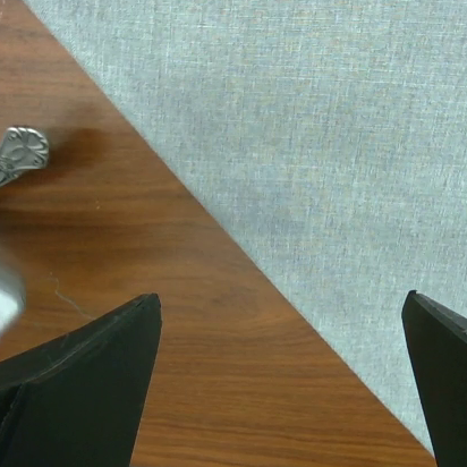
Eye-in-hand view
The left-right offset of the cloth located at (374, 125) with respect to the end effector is 5.4 centimeters to the right.
